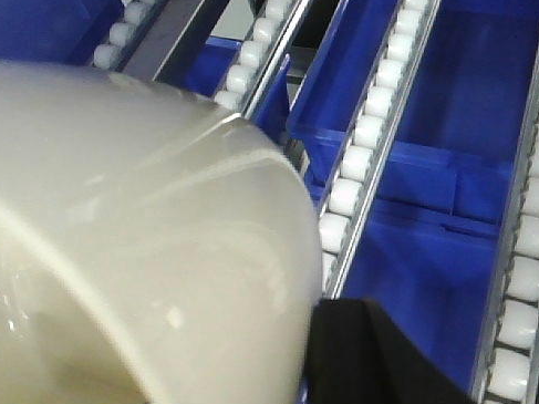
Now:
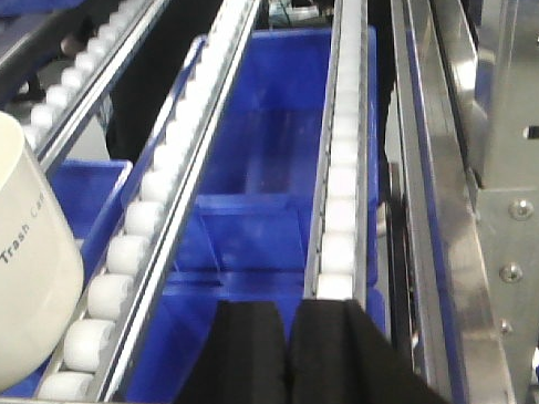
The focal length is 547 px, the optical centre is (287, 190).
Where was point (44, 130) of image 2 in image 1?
[241, 92]
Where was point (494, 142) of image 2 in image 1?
out of view
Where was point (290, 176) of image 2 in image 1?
[451, 99]
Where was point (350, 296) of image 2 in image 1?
[527, 384]
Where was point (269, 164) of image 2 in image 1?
[431, 80]
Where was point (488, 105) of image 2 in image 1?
out of view
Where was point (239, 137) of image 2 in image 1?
hidden
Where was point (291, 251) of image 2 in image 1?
[441, 193]
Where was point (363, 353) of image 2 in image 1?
on the gripper
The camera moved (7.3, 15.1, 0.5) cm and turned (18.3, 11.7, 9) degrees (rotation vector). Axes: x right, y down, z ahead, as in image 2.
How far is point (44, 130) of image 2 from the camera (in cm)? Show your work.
Same point in image 1: (241, 92)
Lens distortion: small
Without the rotation = (241, 92) rotated by (-18.3, -11.7, -9) degrees = (123, 286)
Disparity in y = 286 - 130 = 156 px
Pixels from centre = 286 - 190 = 96 px
Depth = (focal length * move down - pixels from centre * move ahead) / disparity = (547 * 15.1 - 96 * 0.5) / 156 = (8259.7 - 48) / 156 = 8211.7 / 156 = 52.6 cm
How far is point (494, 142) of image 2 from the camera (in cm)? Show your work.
Same point in image 1: out of view, so can't triangulate
Estimated depth ~ 31.4 cm
